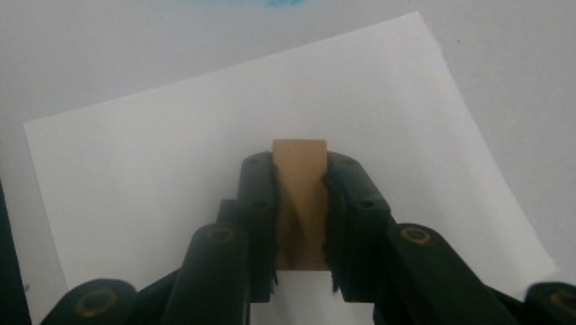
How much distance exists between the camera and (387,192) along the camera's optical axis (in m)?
0.120

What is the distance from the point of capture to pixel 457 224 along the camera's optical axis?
120mm

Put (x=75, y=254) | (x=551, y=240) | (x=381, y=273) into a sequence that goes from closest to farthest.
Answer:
1. (x=381, y=273)
2. (x=75, y=254)
3. (x=551, y=240)

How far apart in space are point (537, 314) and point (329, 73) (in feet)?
0.306

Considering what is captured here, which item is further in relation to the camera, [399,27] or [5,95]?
[399,27]

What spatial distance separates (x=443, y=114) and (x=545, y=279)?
0.214 feet

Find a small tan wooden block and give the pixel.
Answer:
(299, 200)

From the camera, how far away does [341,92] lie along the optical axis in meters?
0.127

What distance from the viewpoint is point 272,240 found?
0.078 m

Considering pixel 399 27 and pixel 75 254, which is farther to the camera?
pixel 399 27

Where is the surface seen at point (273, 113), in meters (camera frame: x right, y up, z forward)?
(-0.005, 0.017, 0.121)

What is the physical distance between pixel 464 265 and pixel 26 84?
0.454 ft

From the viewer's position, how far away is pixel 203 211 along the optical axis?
0.110m

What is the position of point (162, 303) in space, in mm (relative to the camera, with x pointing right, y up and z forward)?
(-24, -27, 64)

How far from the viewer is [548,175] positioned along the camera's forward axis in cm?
12.9

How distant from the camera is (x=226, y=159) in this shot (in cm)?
11.5

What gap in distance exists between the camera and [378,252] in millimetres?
77
